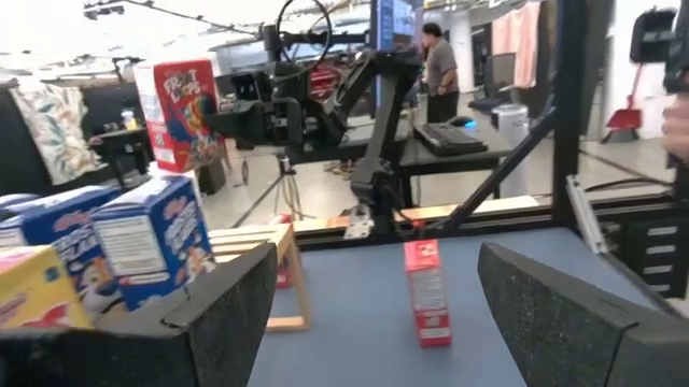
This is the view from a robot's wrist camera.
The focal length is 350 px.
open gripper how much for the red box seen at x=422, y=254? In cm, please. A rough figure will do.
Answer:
4 centimeters.
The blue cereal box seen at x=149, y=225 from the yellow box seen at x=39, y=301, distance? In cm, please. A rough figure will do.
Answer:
7 centimeters.
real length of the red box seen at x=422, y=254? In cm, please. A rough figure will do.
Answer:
13 centimeters.
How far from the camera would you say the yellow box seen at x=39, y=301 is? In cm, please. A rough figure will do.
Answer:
17 centimeters.
